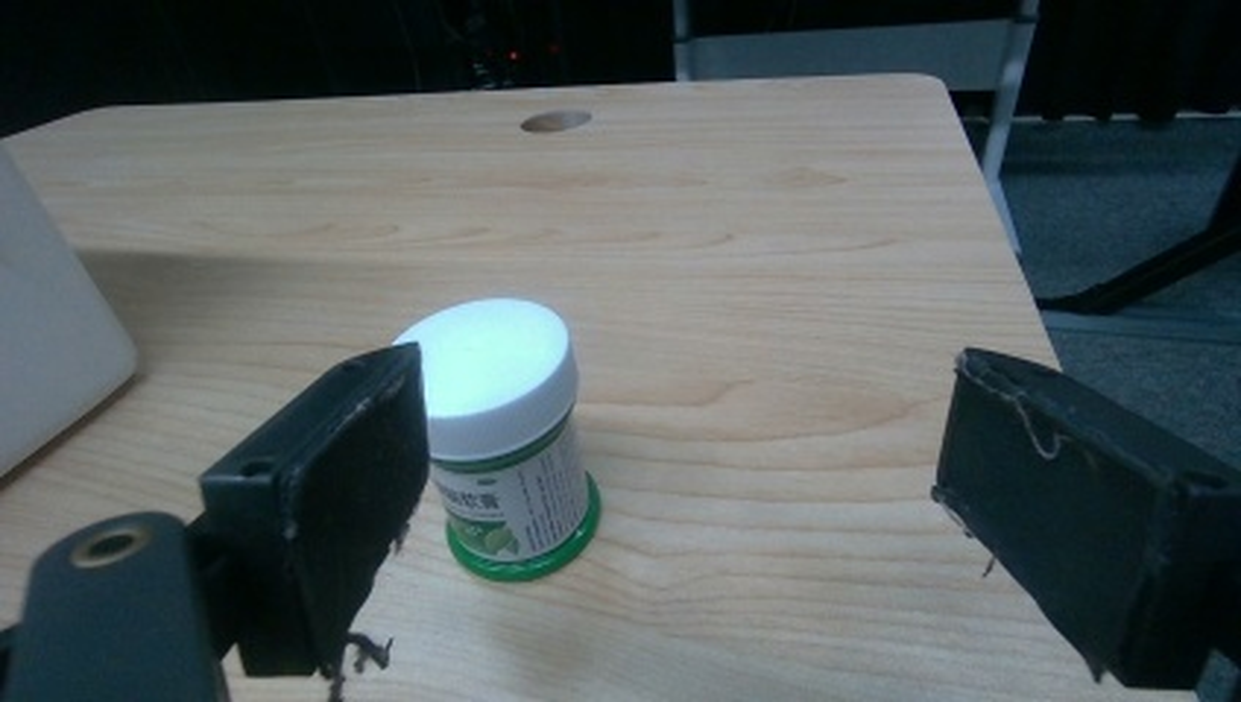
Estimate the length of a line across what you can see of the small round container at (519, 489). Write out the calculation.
True size ~ 6.5 cm
Opposite edges: (472, 301), (543, 573)
Size in the image = sqrt((543 - 472)**2 + (573 - 301)**2) = 281 px
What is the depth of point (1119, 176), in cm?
173.9
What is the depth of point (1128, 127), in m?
2.014
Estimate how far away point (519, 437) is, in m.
0.125
